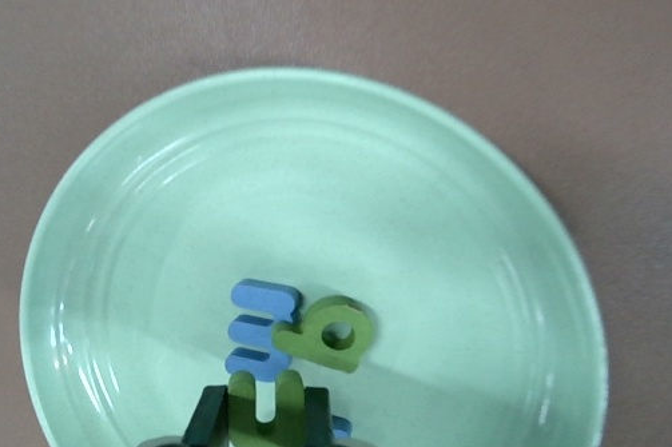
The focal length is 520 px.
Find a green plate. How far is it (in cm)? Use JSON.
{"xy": [321, 182], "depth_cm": 18.0}
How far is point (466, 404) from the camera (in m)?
0.185
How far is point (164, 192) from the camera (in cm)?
19.0
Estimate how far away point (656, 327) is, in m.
0.170
